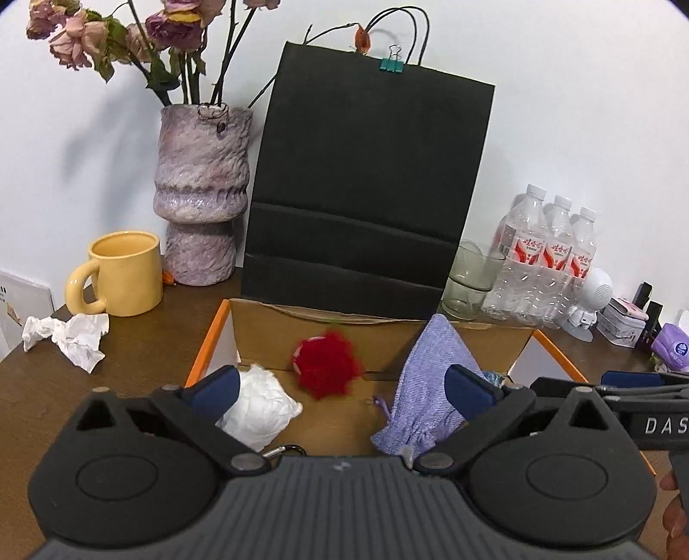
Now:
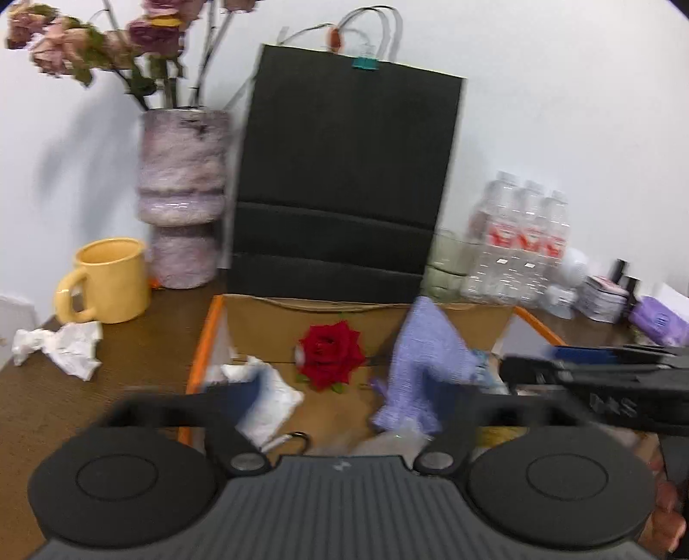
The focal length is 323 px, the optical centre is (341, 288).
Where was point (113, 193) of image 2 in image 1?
[134, 185]
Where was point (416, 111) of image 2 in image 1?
[443, 118]
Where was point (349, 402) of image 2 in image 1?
[351, 417]
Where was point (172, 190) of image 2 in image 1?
[189, 187]
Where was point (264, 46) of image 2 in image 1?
[289, 44]
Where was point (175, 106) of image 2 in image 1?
[195, 102]
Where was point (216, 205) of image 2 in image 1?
[235, 204]
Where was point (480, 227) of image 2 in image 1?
[505, 242]
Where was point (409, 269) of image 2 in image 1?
[429, 281]
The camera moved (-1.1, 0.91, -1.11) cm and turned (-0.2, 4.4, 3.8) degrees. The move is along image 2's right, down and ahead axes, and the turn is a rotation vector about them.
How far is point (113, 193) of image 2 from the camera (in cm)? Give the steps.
Same point in image 1: (134, 185)
Lens distortion: too large to triangulate
Estimated depth ≈ 43.9 cm
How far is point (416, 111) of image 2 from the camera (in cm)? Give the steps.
Same point in image 1: (443, 118)
Lens distortion: too large to triangulate
Estimated depth ≈ 33.4 cm
